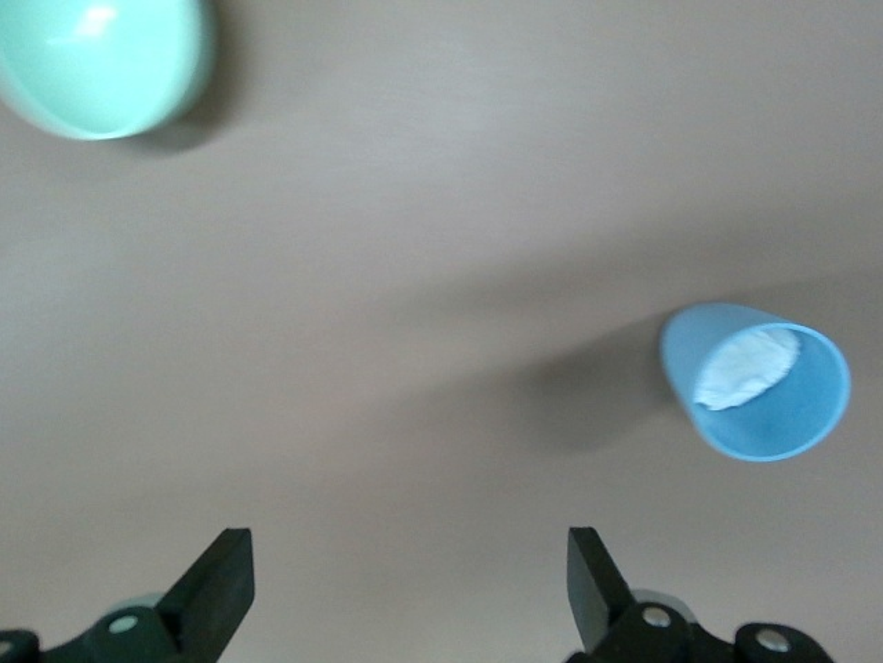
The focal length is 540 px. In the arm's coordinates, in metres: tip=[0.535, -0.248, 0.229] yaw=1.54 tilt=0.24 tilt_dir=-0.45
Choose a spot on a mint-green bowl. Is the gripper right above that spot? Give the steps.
Mint-green bowl: pixel (93, 69)
Going straight down, the gripper lands at: (463, 324)
Error right in the picture ≈ -0.240 m
Error up in the picture ≈ 0.174 m
Picture right, in the arm's axes = (cos(yaw), sin(yaw)) = (cos(1.54), sin(1.54)) = (0.031, 1.000)
Picture up, in the arm's axes = (-sin(yaw), cos(yaw)) = (-1.000, 0.031)
Move = error right · picture right + error up · picture up = -0.240 · (0.031, 1.000) + 0.174 · (-1.000, 0.031) = (-0.181, -0.235) m
Goal = tip + move = (0.535, -0.248) + (-0.181, -0.235) = (0.354, -0.483) m
Distance to move = √((-0.181)² + (-0.235)²) = 0.297 m
Lined up (within 0.02 m)? 0.297 ≥ 0.02, so no
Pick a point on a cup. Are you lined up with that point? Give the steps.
Cup: pixel (787, 420)
Going straight down, the gripper lands at: (463, 324)
Error right in the picture ≈ 0.191 m
Error up in the picture ≈ -0.032 m
Picture right, in the arm's axes = (cos(yaw), sin(yaw)) = (cos(1.54), sin(1.54)) = (0.031, 1.000)
Picture up, in the arm's axes = (-sin(yaw), cos(yaw)) = (-1.000, 0.031)
Move = error right · picture right + error up · picture up = 0.191 · (0.031, 1.000) + (-0.032) · (-1.000, 0.031) = (0.038, 0.190) m
Goal = tip + move = (0.535, -0.248) + (0.038, 0.190) = (0.573, -0.058) m
Distance to move = √(0.038² + 0.190²) = 0.194 m
Lined up (within 0.02 m)? 0.194 ≥ 0.02, so no
